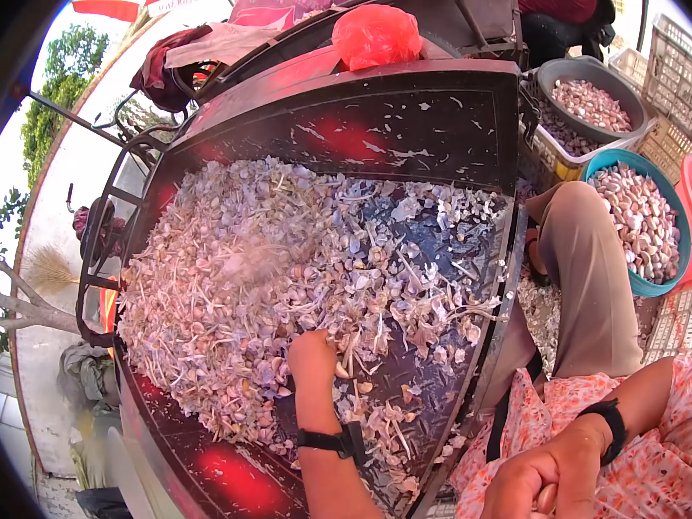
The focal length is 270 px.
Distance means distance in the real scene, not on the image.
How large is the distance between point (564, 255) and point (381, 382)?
1.163ft

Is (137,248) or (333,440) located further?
(137,248)

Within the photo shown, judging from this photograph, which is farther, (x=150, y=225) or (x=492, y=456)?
(x=150, y=225)

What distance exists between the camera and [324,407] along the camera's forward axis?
0.302 metres

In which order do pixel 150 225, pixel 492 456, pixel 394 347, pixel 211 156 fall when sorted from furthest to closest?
pixel 150 225, pixel 211 156, pixel 394 347, pixel 492 456

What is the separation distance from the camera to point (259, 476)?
34.6 centimetres

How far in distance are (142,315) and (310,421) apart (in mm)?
536

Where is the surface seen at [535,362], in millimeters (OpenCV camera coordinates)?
(344, 188, 370)

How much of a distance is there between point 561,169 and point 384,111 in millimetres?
543

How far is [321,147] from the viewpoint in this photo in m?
0.423

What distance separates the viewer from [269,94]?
0.340m

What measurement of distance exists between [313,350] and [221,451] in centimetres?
32.3

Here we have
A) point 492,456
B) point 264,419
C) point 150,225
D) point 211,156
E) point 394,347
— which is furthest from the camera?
point 150,225

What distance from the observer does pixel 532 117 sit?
0.651 feet

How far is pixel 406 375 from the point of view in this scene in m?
0.372

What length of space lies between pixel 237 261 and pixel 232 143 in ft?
0.844

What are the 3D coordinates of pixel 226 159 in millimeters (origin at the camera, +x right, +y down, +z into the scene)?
(-307, -255, 593)

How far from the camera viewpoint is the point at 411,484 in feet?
0.971

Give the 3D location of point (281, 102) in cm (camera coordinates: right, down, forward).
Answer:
(-9.6, -22.3, 32.4)

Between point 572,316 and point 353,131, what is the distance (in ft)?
1.401

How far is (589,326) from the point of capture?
250 mm

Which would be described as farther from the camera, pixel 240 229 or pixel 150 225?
pixel 150 225

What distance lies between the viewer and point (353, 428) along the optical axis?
12.98 inches
